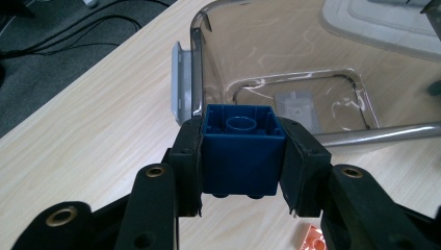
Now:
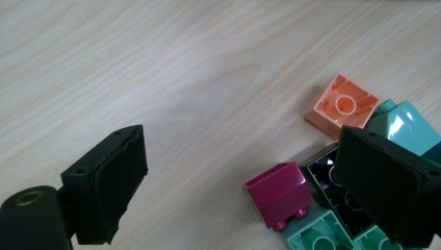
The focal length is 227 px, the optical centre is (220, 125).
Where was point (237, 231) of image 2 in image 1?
out of view
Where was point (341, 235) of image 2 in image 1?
out of view
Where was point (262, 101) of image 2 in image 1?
[268, 239]
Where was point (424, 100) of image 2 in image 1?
hidden
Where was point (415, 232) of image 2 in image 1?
on the gripper
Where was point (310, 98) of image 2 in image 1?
[299, 233]
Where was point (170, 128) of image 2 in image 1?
out of view
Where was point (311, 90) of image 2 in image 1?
[298, 227]
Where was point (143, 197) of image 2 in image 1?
out of view
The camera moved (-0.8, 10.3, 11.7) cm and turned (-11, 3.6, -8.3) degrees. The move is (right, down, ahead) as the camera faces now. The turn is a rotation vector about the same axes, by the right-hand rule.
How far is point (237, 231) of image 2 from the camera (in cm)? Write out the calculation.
Same point in image 1: out of view, so can't triangulate
Depth: about 15.1 cm
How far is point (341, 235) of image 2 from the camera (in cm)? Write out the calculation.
Same point in image 1: out of view, so can't triangulate
Depth: about 12.9 cm
